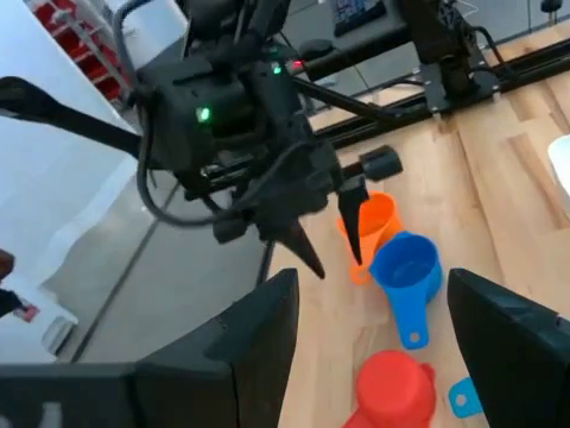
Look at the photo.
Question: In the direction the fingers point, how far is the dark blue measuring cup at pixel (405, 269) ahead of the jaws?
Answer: 337 mm

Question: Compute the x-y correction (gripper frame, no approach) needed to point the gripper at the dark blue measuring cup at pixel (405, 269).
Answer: 67 mm to the right and 178 mm down

